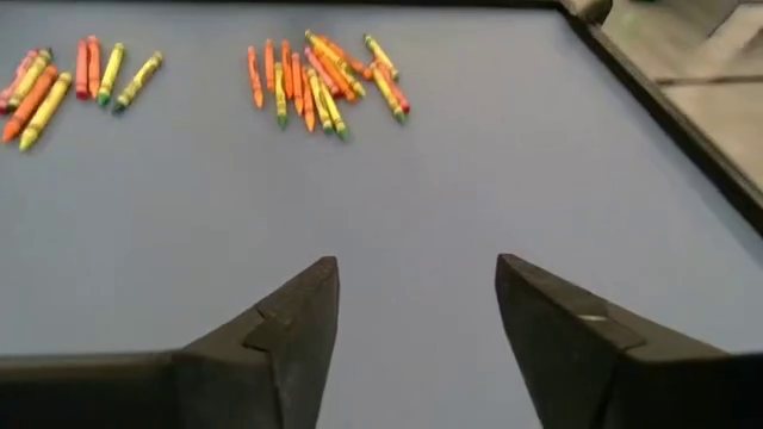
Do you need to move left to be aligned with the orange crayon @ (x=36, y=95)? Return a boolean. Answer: True
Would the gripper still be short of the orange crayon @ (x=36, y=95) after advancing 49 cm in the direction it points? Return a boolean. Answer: False
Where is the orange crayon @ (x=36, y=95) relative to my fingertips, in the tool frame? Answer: Left: 30.3 cm; up: 3.3 cm; forward: 24.3 cm
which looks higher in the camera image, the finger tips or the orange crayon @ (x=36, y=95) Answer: The orange crayon @ (x=36, y=95)
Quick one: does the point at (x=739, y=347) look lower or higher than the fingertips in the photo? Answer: Lower
